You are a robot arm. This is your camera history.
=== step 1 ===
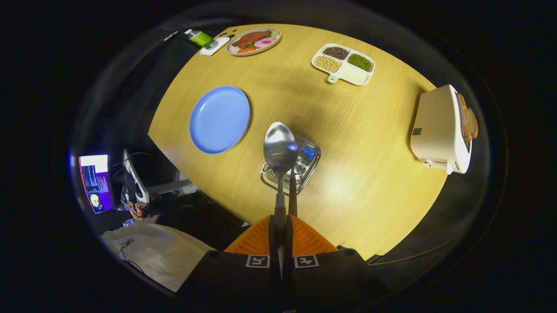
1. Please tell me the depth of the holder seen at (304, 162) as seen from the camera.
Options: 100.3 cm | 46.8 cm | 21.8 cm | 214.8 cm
21.8 cm
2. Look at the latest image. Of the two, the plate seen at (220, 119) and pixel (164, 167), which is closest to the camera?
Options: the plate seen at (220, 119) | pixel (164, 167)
the plate seen at (220, 119)
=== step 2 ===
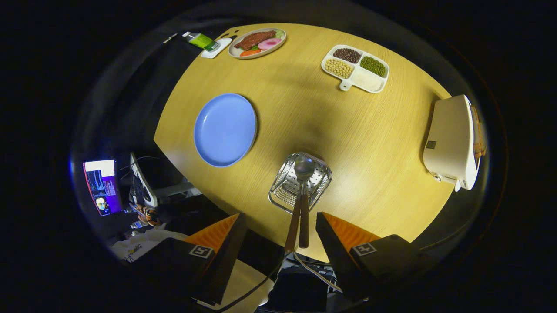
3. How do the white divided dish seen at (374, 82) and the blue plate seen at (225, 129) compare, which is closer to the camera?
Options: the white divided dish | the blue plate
the white divided dish
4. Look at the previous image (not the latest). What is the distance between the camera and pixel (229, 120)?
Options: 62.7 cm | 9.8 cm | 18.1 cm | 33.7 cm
33.7 cm
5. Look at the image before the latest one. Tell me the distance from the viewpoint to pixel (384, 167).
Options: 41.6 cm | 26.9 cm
26.9 cm
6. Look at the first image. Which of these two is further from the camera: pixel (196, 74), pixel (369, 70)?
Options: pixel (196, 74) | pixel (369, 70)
pixel (196, 74)
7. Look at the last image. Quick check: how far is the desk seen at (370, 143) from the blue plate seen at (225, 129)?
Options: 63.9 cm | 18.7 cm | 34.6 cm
34.6 cm
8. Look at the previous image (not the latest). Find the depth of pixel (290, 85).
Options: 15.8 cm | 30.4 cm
30.4 cm
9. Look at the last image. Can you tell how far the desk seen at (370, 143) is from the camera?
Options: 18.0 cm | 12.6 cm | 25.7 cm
25.7 cm
